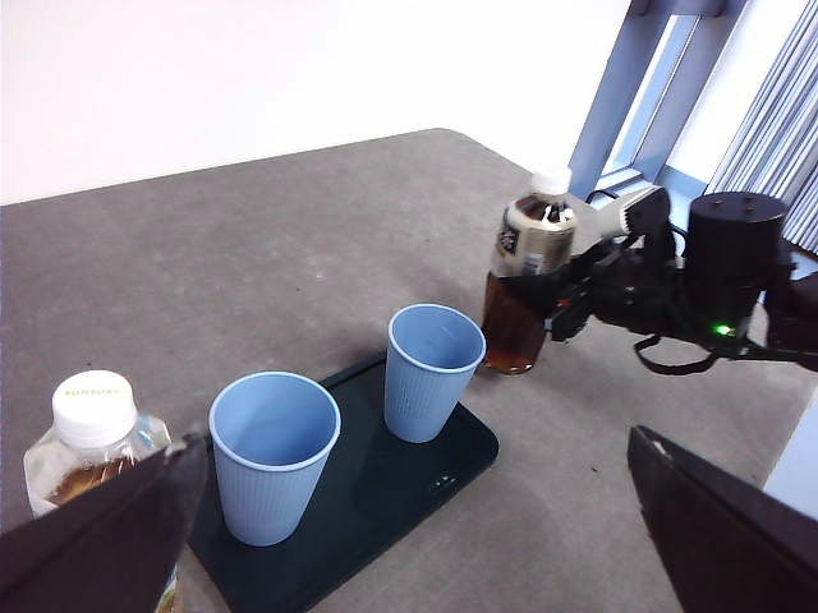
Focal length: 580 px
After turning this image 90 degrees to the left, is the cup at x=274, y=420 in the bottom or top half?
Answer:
bottom
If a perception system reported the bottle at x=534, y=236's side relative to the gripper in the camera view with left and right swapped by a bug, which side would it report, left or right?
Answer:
left
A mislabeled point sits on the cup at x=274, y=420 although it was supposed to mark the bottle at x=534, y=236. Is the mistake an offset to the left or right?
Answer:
left
